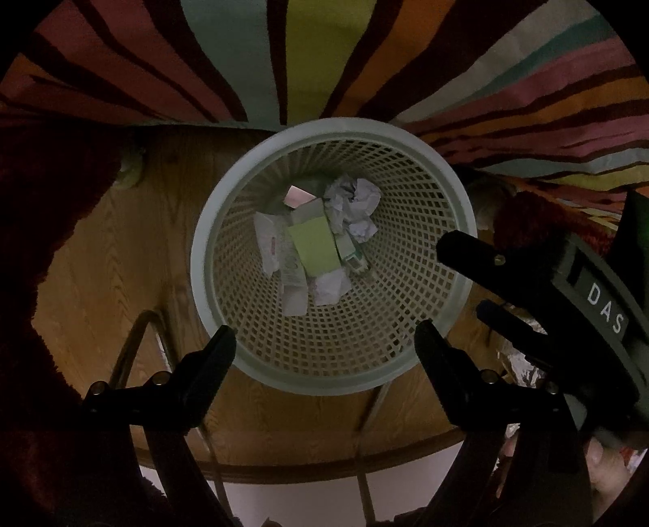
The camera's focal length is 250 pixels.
[request] From the camera, how far is the surface at (393,393)? Use meters.
[reply] 0.565
[request] How far into the scene is the surface at (340,187), counting from the camera? Use meters.
[reply] 0.297
[request] Has the surface at (284,218) got more than 0.7 m of space between it and the camera? (Y/N)
[reply] N
[request] Compute the depth difference, the surface at (234,121) minus the surface at (294,58). Use meters.
[reply] 0.122
[request] Which sits further from the lens, the surface at (429,226) or the surface at (457,113)?
[reply] surface at (429,226)
